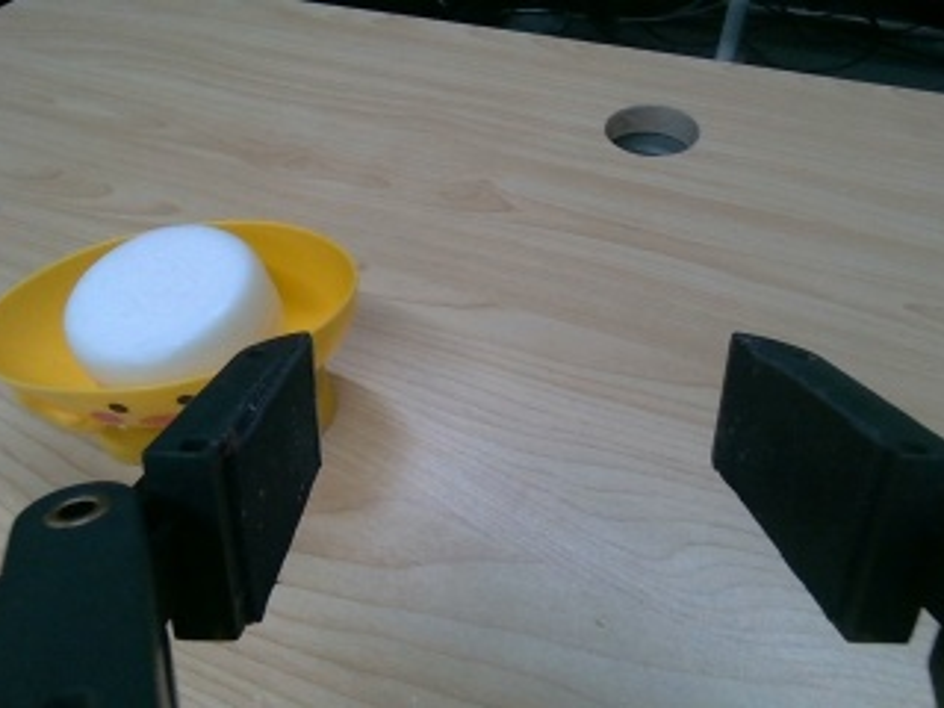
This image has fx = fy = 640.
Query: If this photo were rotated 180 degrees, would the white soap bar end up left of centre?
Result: no
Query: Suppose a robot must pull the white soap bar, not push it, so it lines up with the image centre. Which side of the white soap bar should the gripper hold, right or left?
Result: right
